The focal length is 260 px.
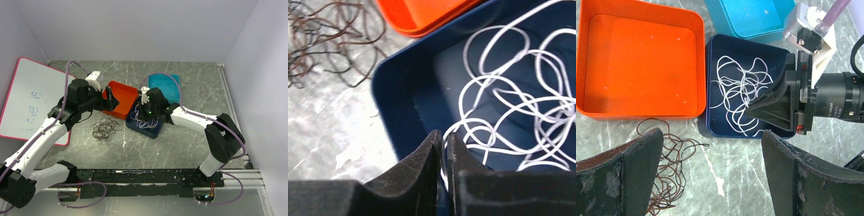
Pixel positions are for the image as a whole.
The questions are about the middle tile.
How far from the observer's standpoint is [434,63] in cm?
21.9

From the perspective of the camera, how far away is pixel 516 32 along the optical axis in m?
0.191

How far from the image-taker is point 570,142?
18.2 centimetres

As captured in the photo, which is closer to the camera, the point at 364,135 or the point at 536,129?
the point at 536,129

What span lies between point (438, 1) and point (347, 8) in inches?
3.64

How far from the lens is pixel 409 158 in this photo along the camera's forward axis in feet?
0.326

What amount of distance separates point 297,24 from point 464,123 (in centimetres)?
20.0

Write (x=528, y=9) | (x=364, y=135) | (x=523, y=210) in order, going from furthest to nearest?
(x=364, y=135), (x=528, y=9), (x=523, y=210)

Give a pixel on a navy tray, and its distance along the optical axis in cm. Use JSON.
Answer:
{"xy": [400, 87], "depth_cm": 21.8}

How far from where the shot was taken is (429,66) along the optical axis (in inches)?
8.69

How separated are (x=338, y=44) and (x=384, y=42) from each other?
0.050 metres

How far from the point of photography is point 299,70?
27.9 centimetres

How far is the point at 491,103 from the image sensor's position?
202 mm

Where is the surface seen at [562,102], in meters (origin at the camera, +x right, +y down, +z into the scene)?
(0.094, -0.004, 0.180)

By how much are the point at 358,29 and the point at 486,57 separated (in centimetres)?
12.4

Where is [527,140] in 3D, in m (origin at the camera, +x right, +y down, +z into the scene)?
(0.073, 0.025, 0.195)

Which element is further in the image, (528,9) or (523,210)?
(528,9)

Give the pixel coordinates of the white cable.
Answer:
(568, 105)

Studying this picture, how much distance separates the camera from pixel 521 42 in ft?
0.624
